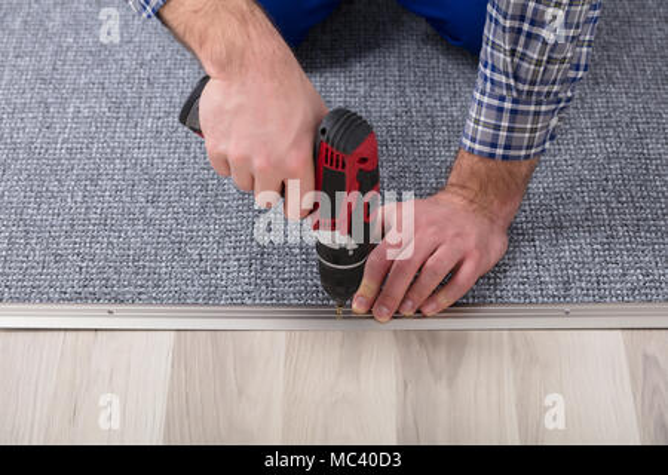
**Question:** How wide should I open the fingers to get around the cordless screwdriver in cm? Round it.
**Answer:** about 5 centimetres

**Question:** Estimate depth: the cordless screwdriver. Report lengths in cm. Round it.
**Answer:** about 65 centimetres

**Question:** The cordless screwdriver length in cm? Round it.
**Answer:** about 18 centimetres

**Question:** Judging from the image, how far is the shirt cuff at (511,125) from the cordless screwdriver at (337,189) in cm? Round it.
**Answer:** about 19 centimetres

